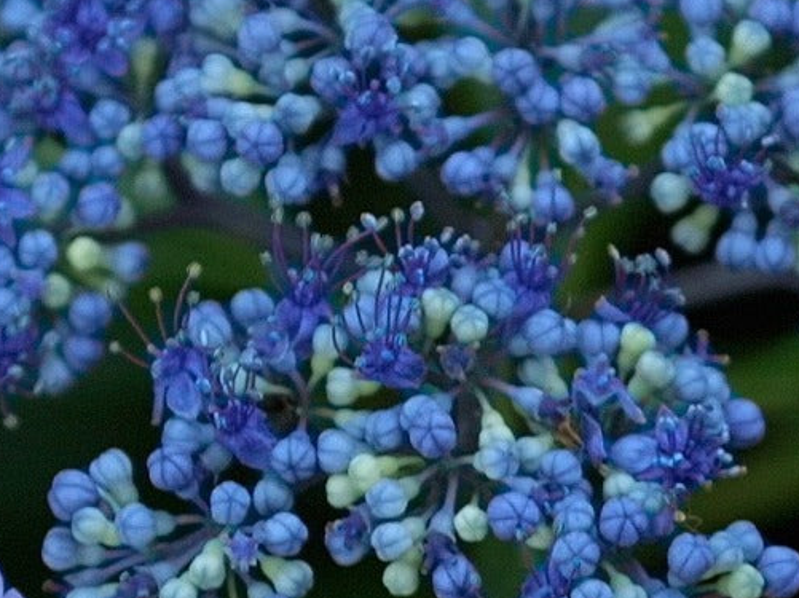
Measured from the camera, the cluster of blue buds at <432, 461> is 222 mm away.
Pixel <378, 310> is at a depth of 217 mm.
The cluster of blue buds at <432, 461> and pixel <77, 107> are 36 mm apart.
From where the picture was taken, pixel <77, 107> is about 237 mm away.
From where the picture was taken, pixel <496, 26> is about 237 mm away.
